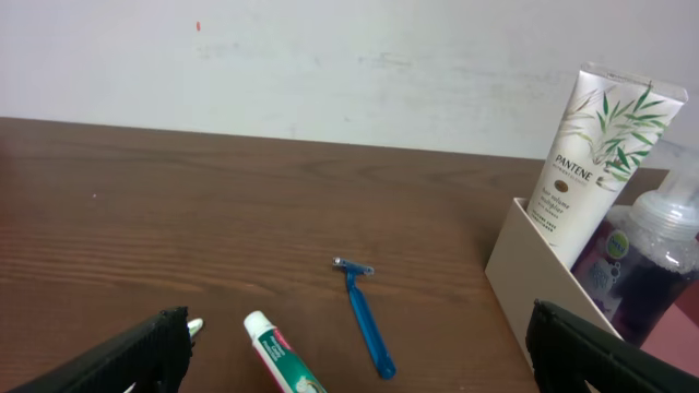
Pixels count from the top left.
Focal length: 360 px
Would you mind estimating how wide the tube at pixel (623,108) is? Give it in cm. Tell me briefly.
About 5.7 centimeters, judging by the image.

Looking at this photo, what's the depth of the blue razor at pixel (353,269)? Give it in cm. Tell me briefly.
About 35.2 centimeters from the camera.

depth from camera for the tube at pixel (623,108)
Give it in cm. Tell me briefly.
Close to 23.3 centimeters.

